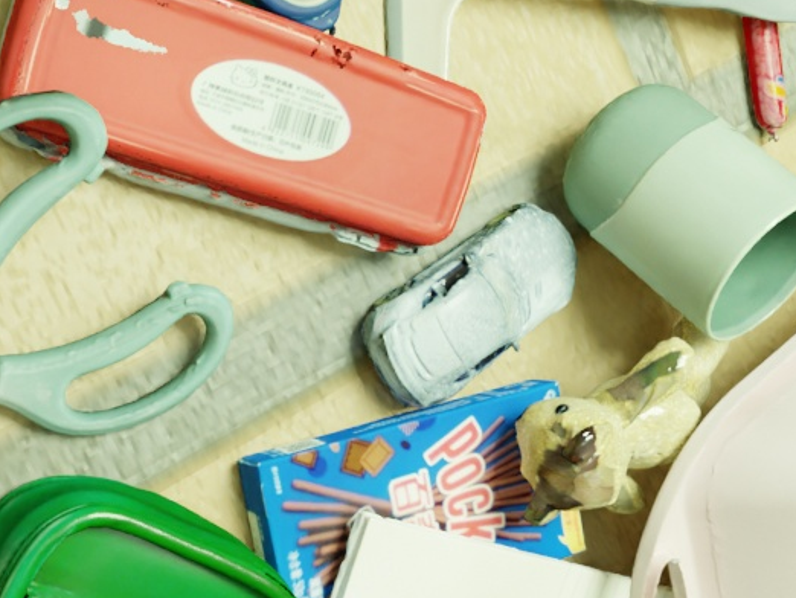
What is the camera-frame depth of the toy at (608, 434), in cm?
66.0
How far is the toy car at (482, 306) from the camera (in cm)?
64.9
